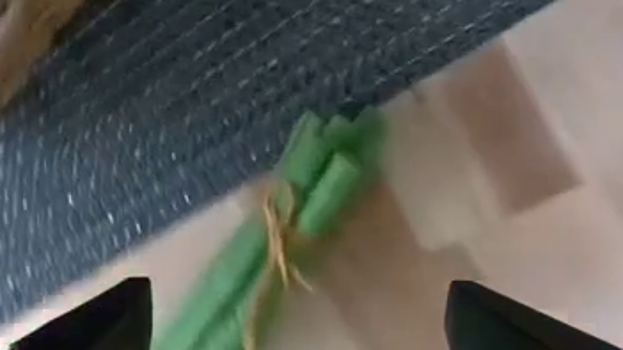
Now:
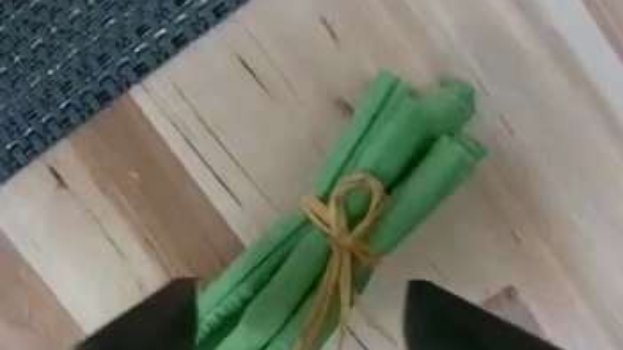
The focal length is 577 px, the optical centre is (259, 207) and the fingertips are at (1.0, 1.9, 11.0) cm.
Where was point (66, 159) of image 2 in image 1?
[434, 85]
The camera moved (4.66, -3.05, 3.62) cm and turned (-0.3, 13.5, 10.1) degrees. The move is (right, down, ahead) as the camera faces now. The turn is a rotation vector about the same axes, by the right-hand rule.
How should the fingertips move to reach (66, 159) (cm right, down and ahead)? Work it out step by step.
Match in image 1: (434, 85)
Lens distortion: small
Corrected for the turn = (434, 85) rotated by (0.3, -13.5, -10.1) degrees = (271, 70)
Shift in x = 271 - 66 = 205 px
Pixels from centre = 271 - 259 = 12 px
Depth = (focal length * move right - pixels from centre * move ahead) / shift = (577 * 4.66 - 12 * 3.62) / 205 = (2688.82 - 43.44) / 205 = 2645.38 / 205 = 12.9 cm
Right of the camera = (x - centre x) * depth / focal length = (66 - 259) * 12.9 / 577 = -4.3 cm
Down from the camera = (y - centre y) * depth / focal length = (159 - 207) * 12.9 / 577 = -1.1 cm
Offset = (right, down, depth) - fingertips = (-4.3, -1.1, 12.9) - (1.0, 1.9, 11.0) = (-5.3, -3.0, 1.9) cm
Is that point where the fingertips would close? no
